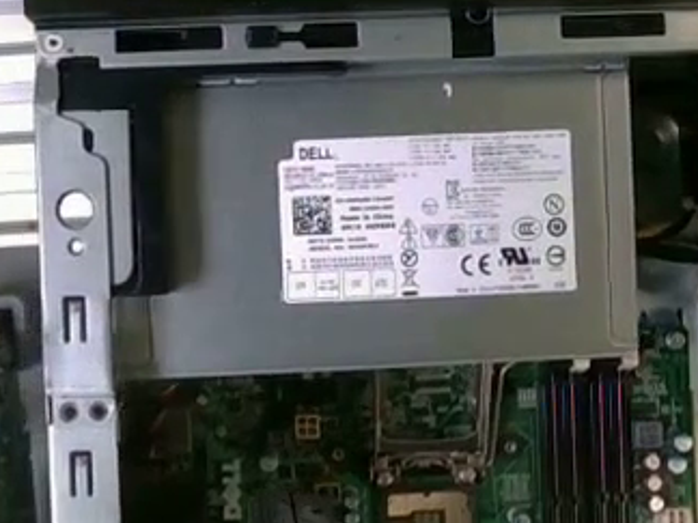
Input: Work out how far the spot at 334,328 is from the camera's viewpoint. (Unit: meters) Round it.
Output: 0.23 meters
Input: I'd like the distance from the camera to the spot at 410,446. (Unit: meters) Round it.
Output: 0.37 meters
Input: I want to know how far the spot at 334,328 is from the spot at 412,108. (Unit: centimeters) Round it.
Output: 6 centimeters
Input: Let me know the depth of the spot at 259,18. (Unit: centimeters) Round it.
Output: 21 centimeters
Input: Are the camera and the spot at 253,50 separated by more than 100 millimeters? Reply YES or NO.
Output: YES
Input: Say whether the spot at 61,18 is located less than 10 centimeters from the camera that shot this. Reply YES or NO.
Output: NO
